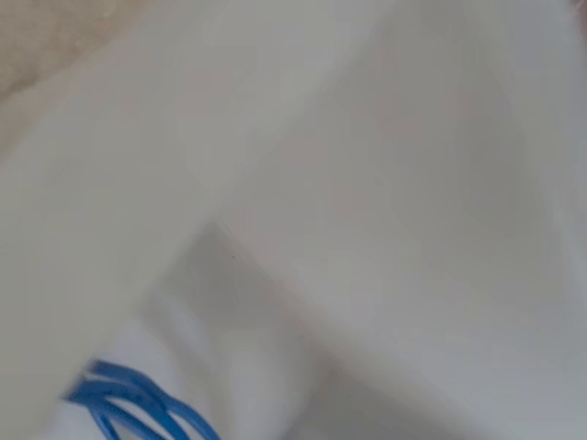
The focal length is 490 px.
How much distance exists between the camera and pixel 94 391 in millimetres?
103

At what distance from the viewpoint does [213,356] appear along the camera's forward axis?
120 millimetres

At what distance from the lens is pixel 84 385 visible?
0.10 metres

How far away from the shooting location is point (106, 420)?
0.11 meters

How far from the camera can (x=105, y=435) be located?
0.11 m
